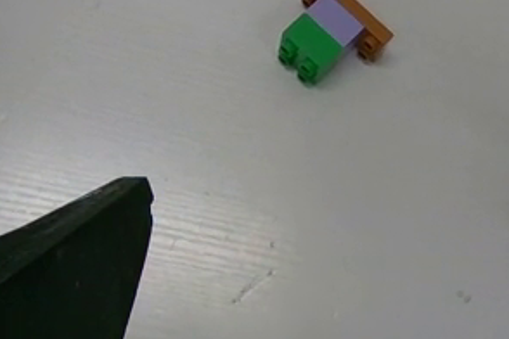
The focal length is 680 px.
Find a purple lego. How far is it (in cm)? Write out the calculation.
Pixel: (333, 18)
Edge pixels: (315, 1), (355, 39)
Size in pixels = sqrt((355 - 315)**2 + (39 - 1)**2) = 55 px
Real size ~ 3.3 cm
Distance = focal length * real size / size in pixels = 680 * 3.3 / 55 = 40.8 cm
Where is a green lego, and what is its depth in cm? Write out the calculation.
Pixel: (310, 49)
Edge pixels: (286, 30), (329, 70)
Size in pixels = sqrt((329 - 286)**2 + (70 - 30)**2) = 59 px
Real size ~ 3.4 cm
Distance = focal length * real size / size in pixels = 680 * 3.4 / 59 = 39.2 cm
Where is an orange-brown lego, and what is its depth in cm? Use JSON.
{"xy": [376, 35], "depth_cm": 40.4}
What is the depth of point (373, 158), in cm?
41.5
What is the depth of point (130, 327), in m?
0.363
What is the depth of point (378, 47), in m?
0.406
